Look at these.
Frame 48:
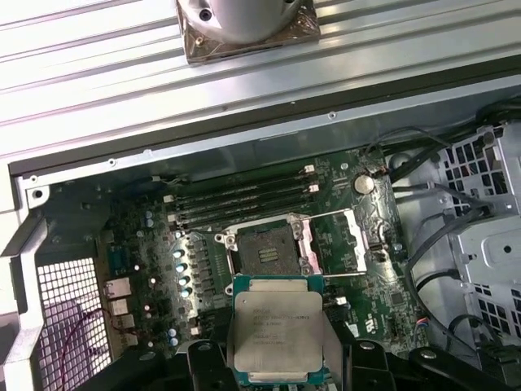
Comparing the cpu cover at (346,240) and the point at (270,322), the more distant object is the cpu cover at (346,240).
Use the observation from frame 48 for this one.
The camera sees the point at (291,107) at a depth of 0.198m.
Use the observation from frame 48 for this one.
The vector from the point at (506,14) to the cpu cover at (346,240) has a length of 0.326m.
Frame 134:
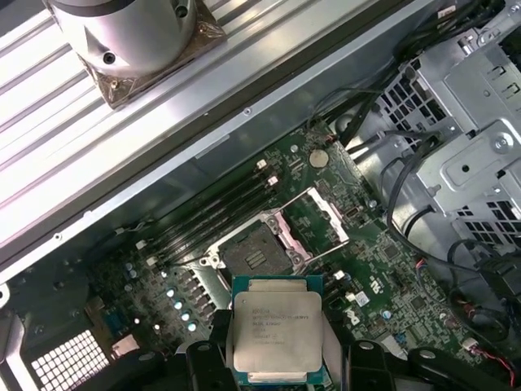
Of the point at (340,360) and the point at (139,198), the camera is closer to the point at (340,360).
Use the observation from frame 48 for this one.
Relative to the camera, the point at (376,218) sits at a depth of 0.339m.
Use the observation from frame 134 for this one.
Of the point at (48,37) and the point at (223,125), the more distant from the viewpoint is the point at (48,37).
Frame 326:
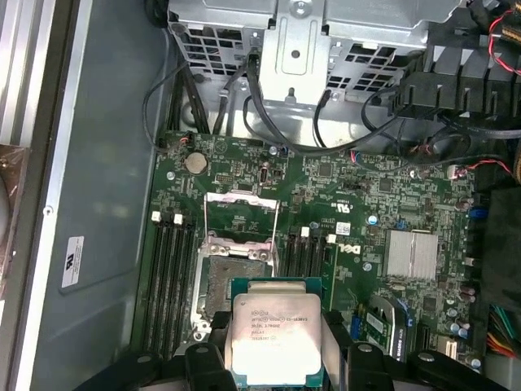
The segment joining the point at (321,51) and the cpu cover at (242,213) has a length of 0.153m.
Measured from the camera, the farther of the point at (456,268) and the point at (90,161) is the point at (456,268).
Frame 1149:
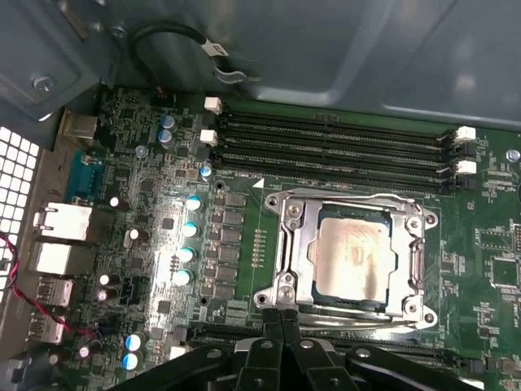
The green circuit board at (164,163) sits 0.193m from the camera.
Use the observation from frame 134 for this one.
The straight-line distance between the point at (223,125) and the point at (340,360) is 0.140m.
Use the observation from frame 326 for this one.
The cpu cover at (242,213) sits 0.306m from the camera.
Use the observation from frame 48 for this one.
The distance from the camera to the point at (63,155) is 0.198m.
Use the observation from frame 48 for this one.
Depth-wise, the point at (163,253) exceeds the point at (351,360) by 0.235m.
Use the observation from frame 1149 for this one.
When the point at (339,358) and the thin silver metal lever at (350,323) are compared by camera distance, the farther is the thin silver metal lever at (350,323).
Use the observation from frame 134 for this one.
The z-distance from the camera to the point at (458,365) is 0.100m.
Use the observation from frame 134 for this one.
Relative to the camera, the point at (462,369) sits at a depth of 0.099m.
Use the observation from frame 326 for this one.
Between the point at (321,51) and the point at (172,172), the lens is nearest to the point at (321,51).
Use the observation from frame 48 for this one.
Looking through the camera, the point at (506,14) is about 0.372m away.
